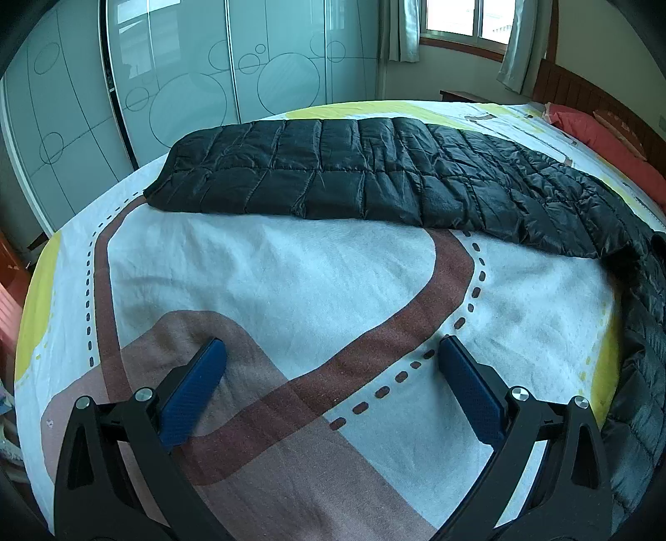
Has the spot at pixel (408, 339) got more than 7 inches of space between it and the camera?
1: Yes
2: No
2
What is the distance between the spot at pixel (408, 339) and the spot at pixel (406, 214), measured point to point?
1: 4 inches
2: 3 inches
2
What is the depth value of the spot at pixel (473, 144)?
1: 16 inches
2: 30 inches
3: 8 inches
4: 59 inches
3
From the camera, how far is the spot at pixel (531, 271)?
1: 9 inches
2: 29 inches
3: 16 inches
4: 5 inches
4
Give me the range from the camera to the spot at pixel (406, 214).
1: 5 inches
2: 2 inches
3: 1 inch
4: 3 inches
1
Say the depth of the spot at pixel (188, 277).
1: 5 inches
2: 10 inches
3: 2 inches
1
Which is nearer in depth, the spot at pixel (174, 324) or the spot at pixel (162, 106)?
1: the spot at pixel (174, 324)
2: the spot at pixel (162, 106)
1
